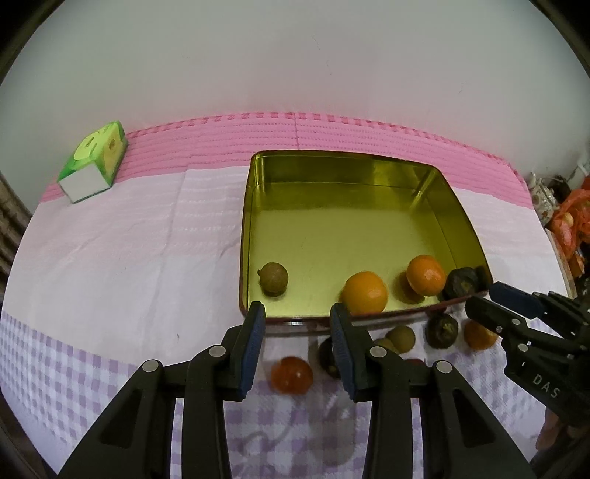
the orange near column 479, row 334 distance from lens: 16 centimeters
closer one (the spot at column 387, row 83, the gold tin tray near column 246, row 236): The gold tin tray near column 246, row 236
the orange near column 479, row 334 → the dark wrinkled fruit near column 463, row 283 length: 6 centimeters
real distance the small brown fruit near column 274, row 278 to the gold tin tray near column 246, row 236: 4 centimeters
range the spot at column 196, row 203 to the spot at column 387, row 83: 38 centimeters
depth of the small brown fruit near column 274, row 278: 19 centimeters
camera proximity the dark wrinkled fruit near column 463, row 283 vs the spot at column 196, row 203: The dark wrinkled fruit near column 463, row 283
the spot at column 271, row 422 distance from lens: 14 centimeters
